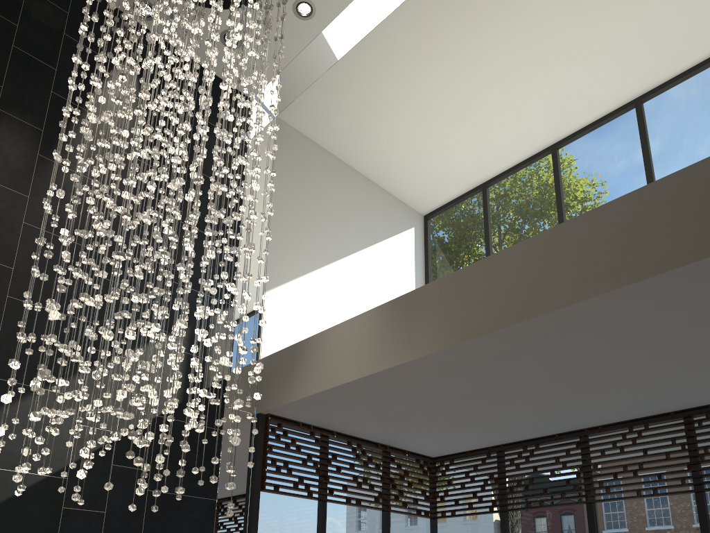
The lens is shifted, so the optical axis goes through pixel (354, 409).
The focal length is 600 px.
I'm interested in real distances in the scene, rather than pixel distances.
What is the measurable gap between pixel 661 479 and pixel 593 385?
1176mm

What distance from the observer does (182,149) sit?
3389 millimetres

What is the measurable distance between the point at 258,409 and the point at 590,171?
4040 millimetres

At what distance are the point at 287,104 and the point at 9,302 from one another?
11.2 feet

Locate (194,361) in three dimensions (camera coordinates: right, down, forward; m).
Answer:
(-0.86, -0.26, 3.22)

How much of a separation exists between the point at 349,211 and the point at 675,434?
12.9 ft

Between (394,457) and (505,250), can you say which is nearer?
(505,250)

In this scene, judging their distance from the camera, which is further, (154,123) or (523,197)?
(523,197)

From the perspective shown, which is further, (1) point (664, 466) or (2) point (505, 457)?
(2) point (505, 457)

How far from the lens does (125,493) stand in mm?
4152

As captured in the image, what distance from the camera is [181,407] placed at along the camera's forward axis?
181 inches

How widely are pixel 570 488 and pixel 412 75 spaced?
4039 millimetres

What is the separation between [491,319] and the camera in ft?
11.4

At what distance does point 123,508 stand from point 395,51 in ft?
14.6

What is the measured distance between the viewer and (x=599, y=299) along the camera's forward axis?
3053 millimetres

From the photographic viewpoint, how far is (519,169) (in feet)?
21.7

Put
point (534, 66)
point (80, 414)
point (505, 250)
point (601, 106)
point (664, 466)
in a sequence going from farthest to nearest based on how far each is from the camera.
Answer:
point (601, 106), point (534, 66), point (664, 466), point (505, 250), point (80, 414)

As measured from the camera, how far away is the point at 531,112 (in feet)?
19.4

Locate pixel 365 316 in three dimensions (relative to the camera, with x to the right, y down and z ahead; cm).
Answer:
(7, -67, 431)

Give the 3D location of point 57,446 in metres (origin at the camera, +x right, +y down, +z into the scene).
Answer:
(-1.94, 0.24, 3.90)

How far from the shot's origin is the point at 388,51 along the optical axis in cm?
528

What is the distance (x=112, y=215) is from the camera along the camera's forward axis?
3327 mm

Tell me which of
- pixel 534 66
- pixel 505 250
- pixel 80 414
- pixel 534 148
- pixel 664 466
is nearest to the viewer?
pixel 80 414
